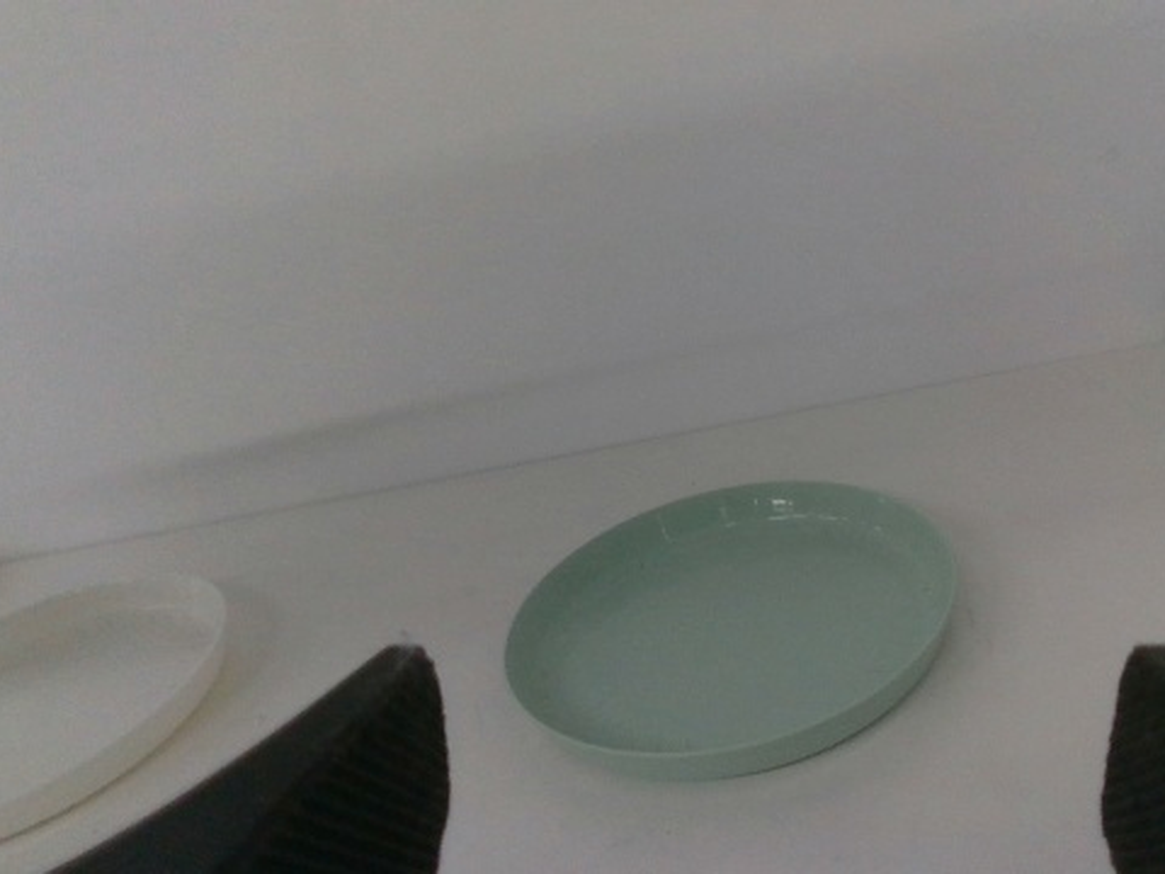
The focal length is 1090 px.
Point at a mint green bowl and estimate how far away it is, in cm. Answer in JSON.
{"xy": [731, 625], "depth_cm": 45.6}
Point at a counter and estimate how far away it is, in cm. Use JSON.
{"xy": [1156, 559], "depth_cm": 44.1}
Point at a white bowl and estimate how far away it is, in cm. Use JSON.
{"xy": [64, 680], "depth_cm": 53.7}
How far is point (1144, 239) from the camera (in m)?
0.60
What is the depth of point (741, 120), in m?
0.57
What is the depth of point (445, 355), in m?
0.63
